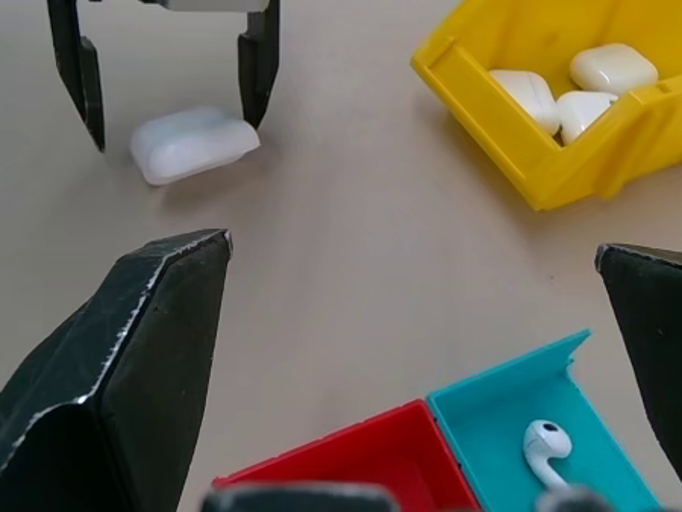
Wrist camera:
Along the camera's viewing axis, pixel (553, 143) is 265 millimeters out.
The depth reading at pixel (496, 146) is 286 millimeters.
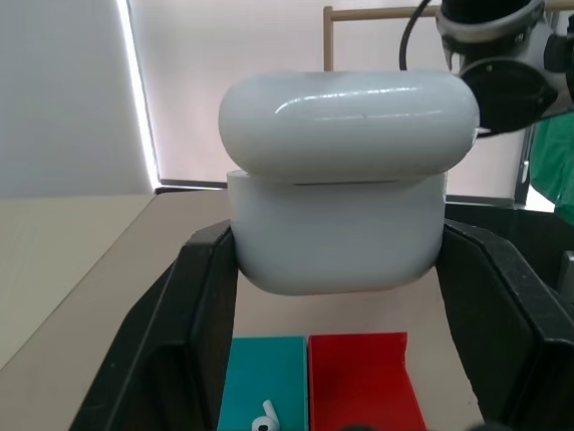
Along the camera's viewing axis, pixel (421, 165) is 74 millimeters out.
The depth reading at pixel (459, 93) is 71 millimeters.
